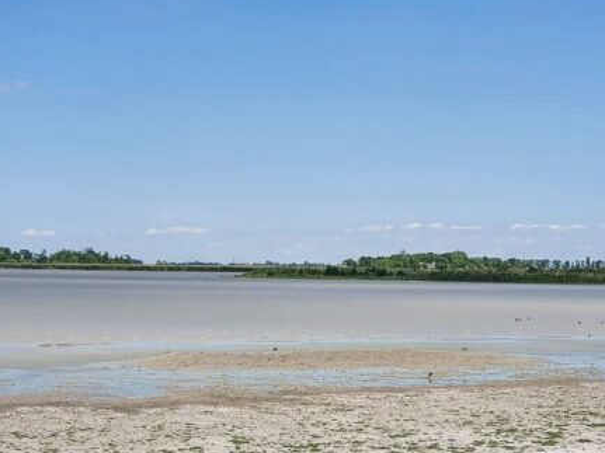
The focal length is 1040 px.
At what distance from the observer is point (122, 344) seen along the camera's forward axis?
43.4m

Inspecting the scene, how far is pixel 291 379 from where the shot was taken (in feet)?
102

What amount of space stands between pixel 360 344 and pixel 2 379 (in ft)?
60.0

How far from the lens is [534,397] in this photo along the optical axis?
1059 inches

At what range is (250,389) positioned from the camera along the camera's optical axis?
28.3m

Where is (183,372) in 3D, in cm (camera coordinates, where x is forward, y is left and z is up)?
(3270, 378, -463)

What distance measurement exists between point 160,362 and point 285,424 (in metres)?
14.4

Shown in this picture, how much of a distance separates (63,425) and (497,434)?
29.5ft

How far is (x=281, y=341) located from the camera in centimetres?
4547

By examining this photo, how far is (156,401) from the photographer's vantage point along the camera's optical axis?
2554 centimetres

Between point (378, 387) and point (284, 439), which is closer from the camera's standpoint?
point (284, 439)

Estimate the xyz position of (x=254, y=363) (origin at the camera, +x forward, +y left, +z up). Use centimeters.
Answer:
(3523, 163, -470)

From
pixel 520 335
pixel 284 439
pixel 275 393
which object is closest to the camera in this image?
pixel 284 439

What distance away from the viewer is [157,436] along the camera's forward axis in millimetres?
20351

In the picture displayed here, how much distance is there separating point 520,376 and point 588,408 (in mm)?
7672

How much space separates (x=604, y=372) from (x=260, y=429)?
56.1 ft

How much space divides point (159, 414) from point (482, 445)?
7609mm

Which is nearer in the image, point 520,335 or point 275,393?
point 275,393

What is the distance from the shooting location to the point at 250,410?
24112 millimetres

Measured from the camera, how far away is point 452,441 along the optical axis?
2011 centimetres

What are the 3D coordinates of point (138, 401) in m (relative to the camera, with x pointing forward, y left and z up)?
(25.51, 4.06, -4.35)

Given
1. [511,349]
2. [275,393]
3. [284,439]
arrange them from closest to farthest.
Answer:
[284,439] → [275,393] → [511,349]

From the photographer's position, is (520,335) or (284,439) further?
(520,335)
